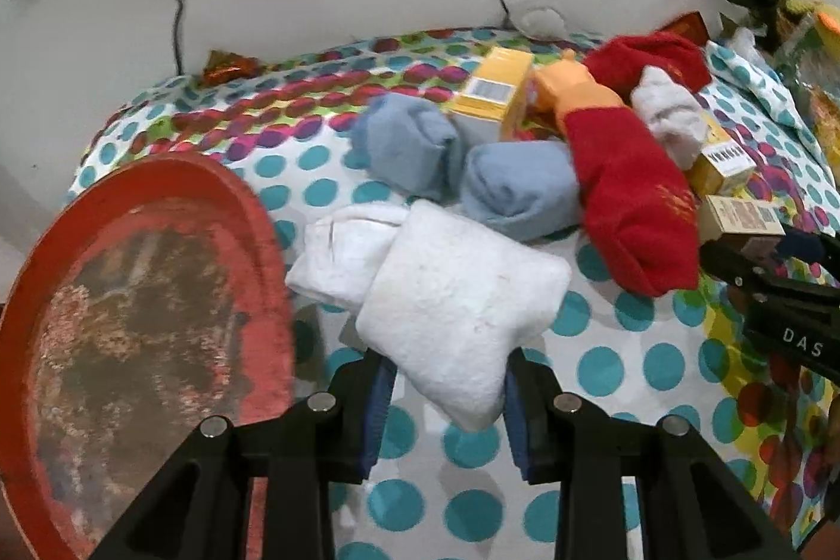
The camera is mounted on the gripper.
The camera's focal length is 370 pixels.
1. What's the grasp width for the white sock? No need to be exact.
4 cm
